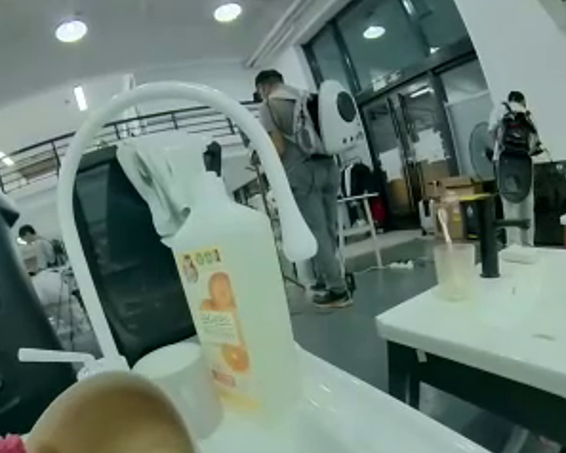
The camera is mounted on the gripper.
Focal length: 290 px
In the actual world, the tilted tan bowl at pixel x=113, y=425 is how far from the surface at x=197, y=425 in mm? Looks like 187 millimeters.
Tell me the distance between the camera and the surface at x=197, y=425. In mm, please. Approximately 239 millimeters.
how far away is the tilted tan bowl at pixel x=113, y=425 from the camera in this shot
In mm, please. Estimated at 93 millimeters.
